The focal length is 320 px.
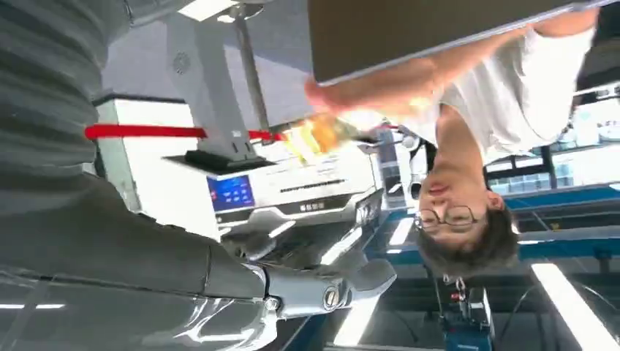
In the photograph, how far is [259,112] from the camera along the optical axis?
1940 mm

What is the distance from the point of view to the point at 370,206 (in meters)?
5.312

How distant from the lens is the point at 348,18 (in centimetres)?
18.3
